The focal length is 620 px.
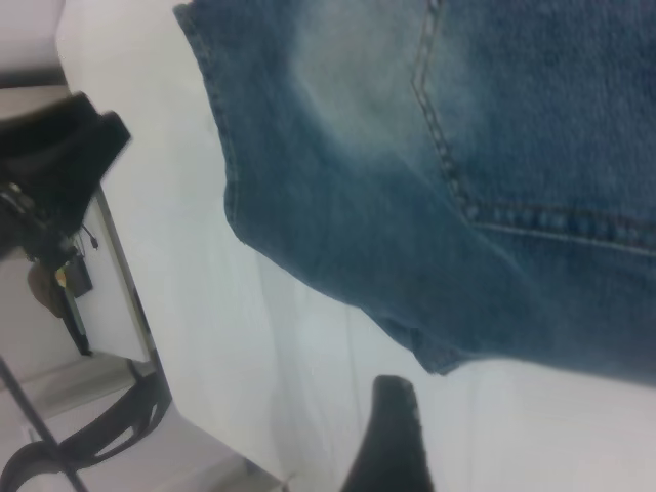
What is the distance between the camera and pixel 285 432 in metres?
0.60

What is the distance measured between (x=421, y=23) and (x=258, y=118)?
165 millimetres

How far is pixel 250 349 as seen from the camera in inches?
24.12

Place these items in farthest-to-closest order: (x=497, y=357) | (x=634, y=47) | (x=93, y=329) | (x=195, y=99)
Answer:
1. (x=93, y=329)
2. (x=195, y=99)
3. (x=497, y=357)
4. (x=634, y=47)

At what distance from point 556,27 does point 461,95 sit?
0.166 feet

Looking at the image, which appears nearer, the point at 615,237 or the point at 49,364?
the point at 615,237

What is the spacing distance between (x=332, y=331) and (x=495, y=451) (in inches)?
6.02

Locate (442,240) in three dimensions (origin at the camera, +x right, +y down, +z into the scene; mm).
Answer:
(57, -5, 296)

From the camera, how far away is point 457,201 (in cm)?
27.7

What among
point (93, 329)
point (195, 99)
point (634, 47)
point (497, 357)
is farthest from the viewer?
point (93, 329)

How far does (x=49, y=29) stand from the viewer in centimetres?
89.8

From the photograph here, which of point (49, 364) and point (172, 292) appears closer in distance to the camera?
point (172, 292)

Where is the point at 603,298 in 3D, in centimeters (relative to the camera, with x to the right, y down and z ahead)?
(10.1, 1.7, 22.6)

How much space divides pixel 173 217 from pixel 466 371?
1.478ft

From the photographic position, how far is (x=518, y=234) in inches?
9.89

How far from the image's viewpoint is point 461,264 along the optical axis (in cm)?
28.8

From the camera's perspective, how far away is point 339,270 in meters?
0.38

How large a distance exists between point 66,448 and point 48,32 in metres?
1.62

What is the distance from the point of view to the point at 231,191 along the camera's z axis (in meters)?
0.47

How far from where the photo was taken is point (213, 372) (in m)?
0.75

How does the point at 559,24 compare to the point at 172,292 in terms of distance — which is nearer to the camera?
the point at 559,24

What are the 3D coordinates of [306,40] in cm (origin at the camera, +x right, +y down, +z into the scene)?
(-0.8, -11.6, 34.4)

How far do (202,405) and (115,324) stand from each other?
1171 millimetres
